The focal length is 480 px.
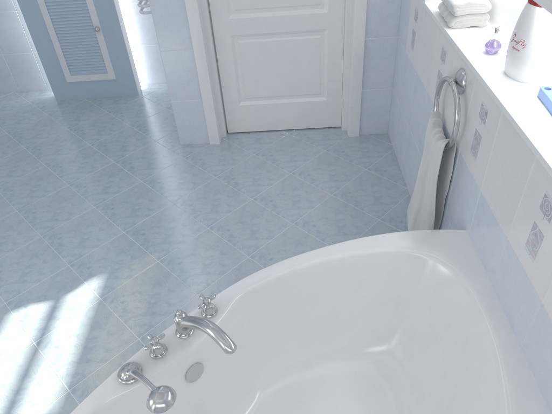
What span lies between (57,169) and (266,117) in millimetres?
1446

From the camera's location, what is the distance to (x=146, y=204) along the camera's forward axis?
2.84 meters

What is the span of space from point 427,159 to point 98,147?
2.30 meters

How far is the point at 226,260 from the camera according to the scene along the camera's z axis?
2.45m

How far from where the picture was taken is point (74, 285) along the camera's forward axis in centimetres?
238

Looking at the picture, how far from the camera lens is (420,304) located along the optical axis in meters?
1.84

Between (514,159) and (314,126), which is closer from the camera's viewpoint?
(514,159)

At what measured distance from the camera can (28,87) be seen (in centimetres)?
412

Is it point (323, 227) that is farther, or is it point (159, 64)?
point (159, 64)

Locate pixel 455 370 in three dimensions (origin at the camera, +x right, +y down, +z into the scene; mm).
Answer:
(613, 556, 1631)

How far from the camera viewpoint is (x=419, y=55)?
2.41 meters

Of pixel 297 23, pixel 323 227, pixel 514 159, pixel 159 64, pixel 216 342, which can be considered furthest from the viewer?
pixel 159 64

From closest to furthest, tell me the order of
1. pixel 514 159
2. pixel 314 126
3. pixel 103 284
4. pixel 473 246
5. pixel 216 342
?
pixel 216 342 < pixel 514 159 < pixel 473 246 < pixel 103 284 < pixel 314 126

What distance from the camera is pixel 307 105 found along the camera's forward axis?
10.7 feet

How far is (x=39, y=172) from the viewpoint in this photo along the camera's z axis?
3.17 meters

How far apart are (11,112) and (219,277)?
8.61ft

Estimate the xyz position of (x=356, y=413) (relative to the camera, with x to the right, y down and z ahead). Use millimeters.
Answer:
(297, 767, 1774)

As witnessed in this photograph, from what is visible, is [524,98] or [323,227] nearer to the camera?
[524,98]

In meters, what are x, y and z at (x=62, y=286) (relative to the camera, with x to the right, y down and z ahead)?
(-1.06, 0.40, 2.38)

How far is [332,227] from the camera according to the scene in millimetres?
2587

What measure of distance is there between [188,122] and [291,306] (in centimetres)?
180

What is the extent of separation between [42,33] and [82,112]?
2.07 feet

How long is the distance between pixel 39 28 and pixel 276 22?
1927 millimetres
